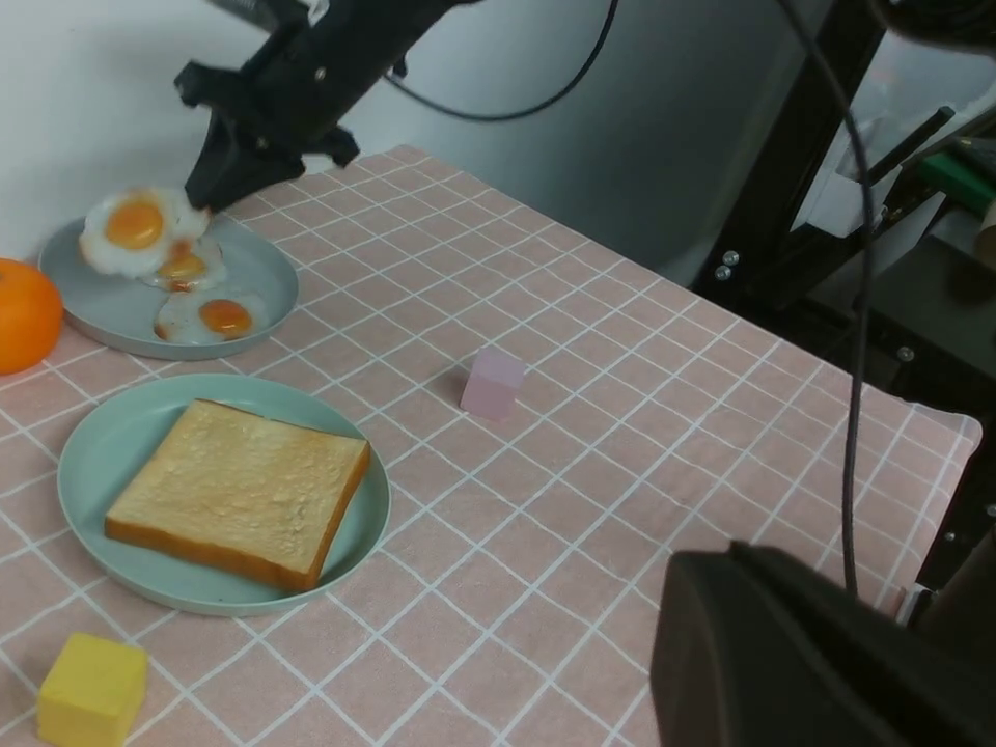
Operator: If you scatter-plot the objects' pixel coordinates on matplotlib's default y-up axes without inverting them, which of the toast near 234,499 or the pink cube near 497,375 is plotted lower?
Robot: the pink cube
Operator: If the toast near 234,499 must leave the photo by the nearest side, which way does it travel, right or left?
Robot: left
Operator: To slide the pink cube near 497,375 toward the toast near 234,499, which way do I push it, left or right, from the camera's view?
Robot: left
